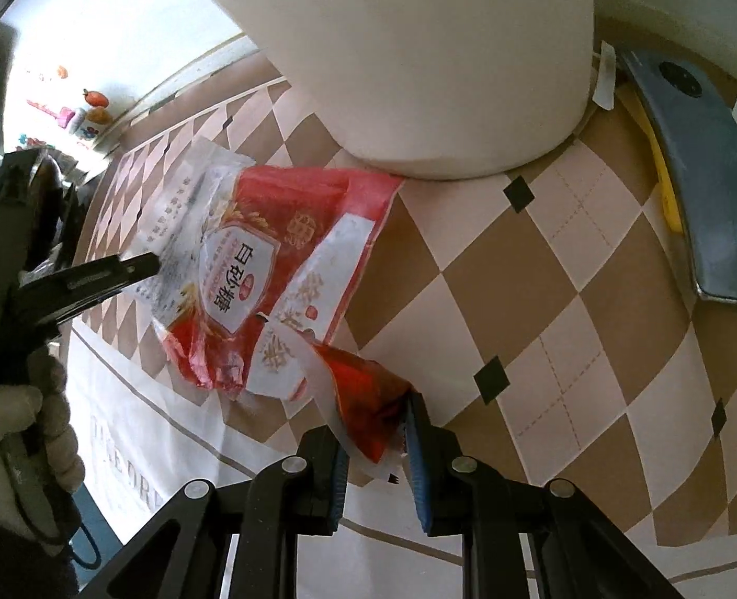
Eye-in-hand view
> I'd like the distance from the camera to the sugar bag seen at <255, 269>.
17.0 centimeters
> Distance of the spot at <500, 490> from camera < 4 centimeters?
no
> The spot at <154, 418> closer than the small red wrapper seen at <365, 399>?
no
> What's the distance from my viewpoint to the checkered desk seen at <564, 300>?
11.4 centimeters
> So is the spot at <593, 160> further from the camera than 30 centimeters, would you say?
no
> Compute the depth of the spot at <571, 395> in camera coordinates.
10.5 centimeters
